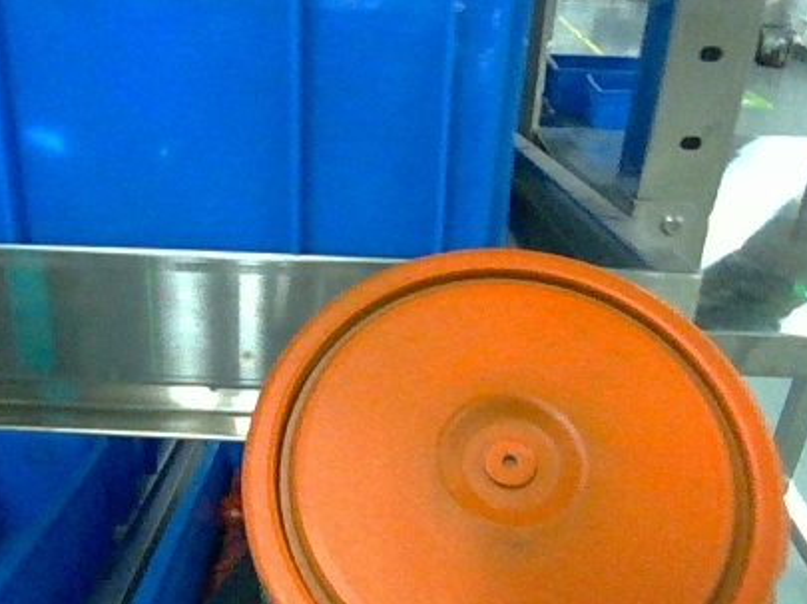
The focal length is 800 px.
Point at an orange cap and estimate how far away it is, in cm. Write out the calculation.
Pixel: (517, 509)
Endpoints: (246, 482), (782, 482)
Apparent span = 782 − 246 = 536 px
Actual span ≈ 4.3 cm
Depth = focal length × actual span / apparent span = 800 × 4.3 / 536 = 6.4 cm
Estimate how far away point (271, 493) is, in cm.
6.6
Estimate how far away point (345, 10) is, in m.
0.327
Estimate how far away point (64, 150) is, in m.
0.356
